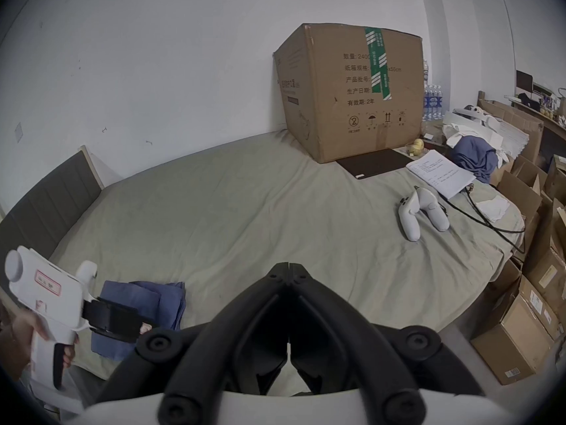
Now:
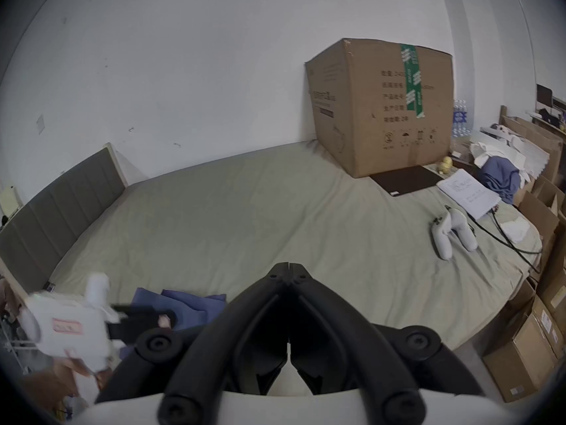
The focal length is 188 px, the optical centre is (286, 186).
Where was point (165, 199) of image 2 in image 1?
[137, 197]
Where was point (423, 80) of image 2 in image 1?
[389, 62]
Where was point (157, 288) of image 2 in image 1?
[126, 281]
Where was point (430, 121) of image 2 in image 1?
[398, 103]
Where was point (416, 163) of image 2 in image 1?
[386, 146]
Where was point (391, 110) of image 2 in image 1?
[355, 93]
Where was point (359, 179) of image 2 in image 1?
[325, 164]
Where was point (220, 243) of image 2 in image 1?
[184, 234]
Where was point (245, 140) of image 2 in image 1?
[216, 133]
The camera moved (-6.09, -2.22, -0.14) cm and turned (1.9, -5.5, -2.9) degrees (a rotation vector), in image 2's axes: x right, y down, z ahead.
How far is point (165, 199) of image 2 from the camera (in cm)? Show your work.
Same point in image 1: (137, 197)
Lens distortion: too large to triangulate
Depth: about 78.0 cm
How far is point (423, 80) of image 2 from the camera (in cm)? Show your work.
Same point in image 1: (389, 62)
Lens distortion: too large to triangulate
Depth: about 50.6 cm
